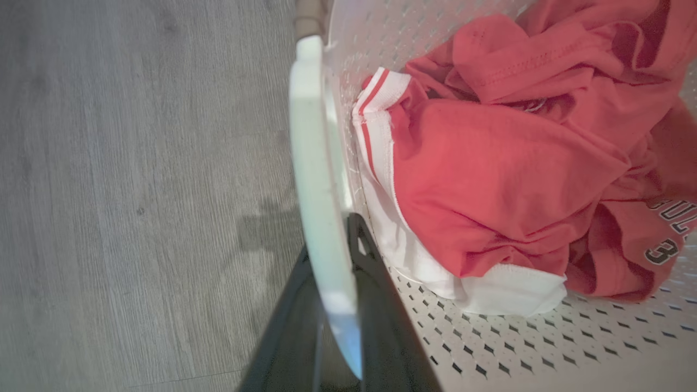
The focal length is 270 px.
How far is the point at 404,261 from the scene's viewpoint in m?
0.182

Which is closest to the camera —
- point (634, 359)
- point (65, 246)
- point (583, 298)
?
point (634, 359)

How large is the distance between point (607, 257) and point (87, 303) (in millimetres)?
560

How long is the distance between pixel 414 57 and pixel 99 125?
1.358ft

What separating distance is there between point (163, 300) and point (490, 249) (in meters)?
0.396

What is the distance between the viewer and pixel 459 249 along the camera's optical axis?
174mm

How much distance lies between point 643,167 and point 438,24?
0.552 ft

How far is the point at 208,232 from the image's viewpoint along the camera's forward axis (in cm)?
35.2

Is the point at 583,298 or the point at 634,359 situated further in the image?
the point at 583,298

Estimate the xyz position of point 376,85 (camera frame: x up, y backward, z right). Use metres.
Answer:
(0.063, -0.165, 0.018)

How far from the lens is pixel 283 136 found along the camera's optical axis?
362 millimetres

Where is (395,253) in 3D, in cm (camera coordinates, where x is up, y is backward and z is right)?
(-4.5, -18.2, 3.2)

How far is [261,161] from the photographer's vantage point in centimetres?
35.9

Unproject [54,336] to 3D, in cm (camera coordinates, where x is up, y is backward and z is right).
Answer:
(-20.3, -33.7, -40.0)

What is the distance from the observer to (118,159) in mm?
347

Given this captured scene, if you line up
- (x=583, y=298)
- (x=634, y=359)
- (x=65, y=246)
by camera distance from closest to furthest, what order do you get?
(x=634, y=359), (x=583, y=298), (x=65, y=246)

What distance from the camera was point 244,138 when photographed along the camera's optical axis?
35.8 cm

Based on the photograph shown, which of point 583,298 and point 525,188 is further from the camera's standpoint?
point 583,298

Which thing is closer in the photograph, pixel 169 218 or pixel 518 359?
pixel 518 359

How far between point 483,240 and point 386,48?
13.7 cm

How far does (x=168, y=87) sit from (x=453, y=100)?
37.0 cm

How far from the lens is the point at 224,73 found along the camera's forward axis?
359 millimetres

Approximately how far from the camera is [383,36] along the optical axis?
15.5 cm
